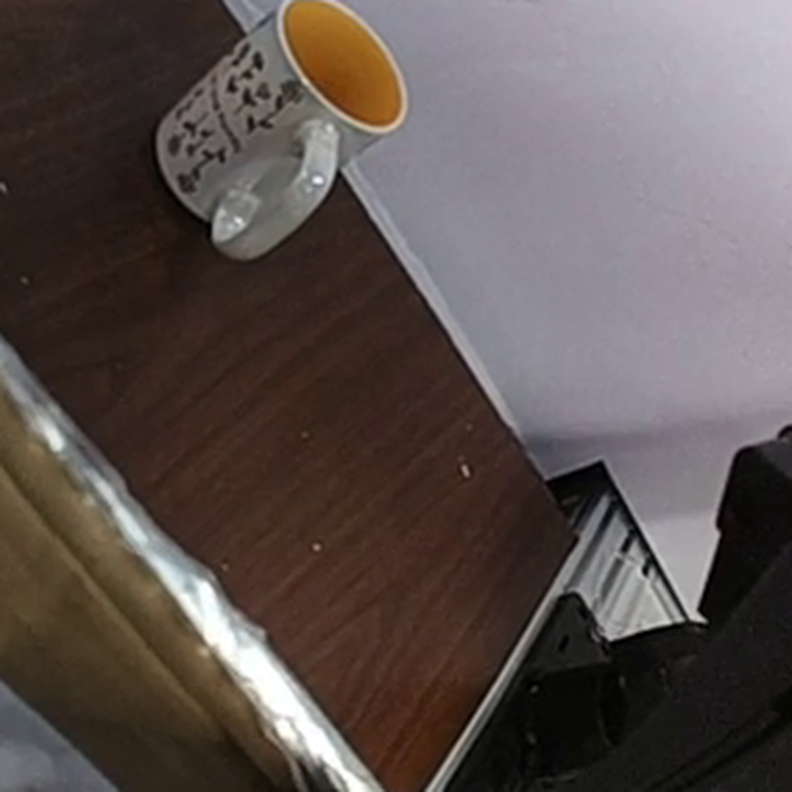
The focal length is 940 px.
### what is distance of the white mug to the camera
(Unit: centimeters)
47

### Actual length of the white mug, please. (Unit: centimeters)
14

